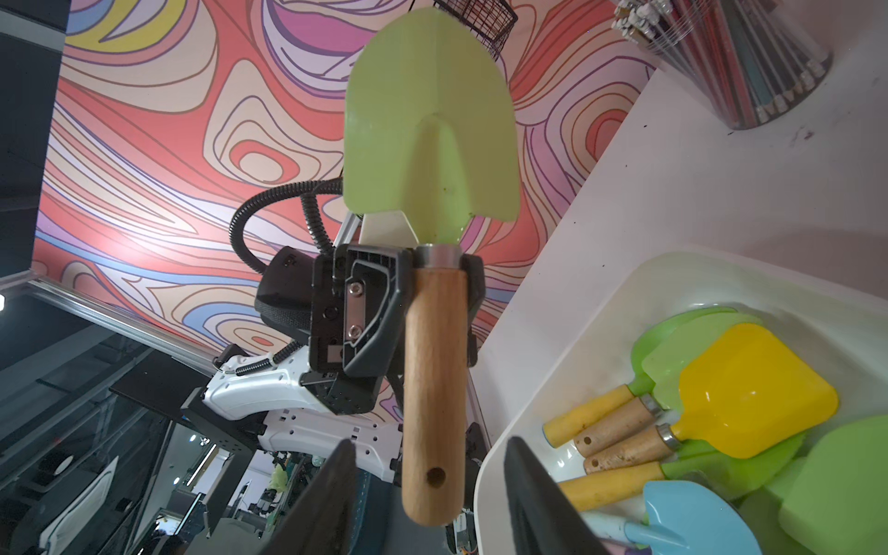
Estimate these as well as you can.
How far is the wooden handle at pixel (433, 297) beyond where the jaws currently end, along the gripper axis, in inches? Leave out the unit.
1.4
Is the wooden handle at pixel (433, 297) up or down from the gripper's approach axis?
up
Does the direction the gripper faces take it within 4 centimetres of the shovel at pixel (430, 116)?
no
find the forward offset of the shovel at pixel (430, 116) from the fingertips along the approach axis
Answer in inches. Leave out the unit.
2.7
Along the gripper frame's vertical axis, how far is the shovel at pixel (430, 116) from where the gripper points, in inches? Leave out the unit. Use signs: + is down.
-3.4
